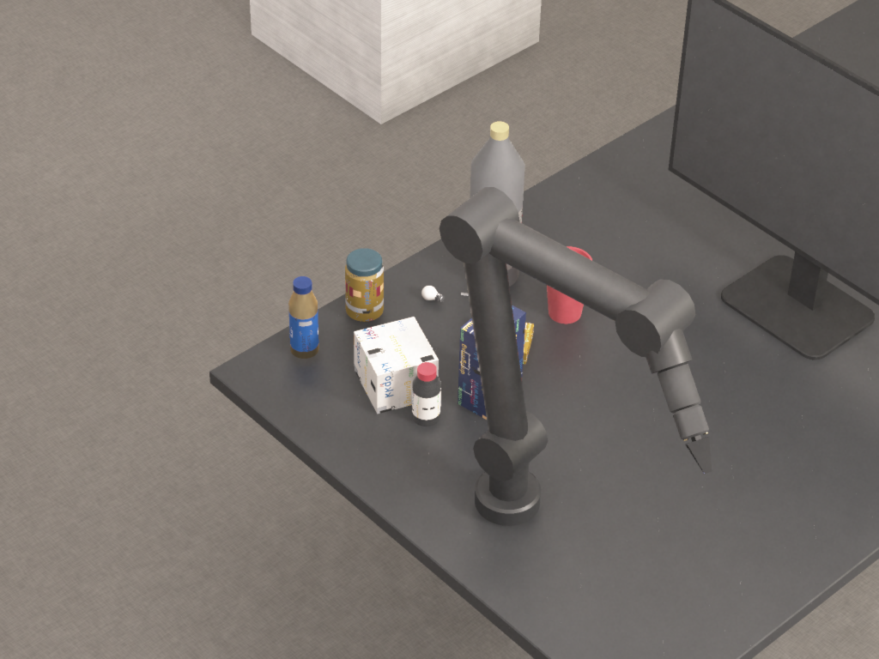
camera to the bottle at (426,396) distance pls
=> Roughly 3.27 m.
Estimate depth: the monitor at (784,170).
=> Around 3.40 m.
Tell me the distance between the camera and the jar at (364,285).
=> 3.43 m, roughly.
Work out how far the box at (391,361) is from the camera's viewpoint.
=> I'd say 3.30 m.
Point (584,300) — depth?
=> About 2.86 m from the camera.
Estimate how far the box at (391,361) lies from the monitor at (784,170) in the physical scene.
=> Somewhere around 0.71 m.
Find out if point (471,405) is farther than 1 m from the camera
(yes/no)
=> Yes.
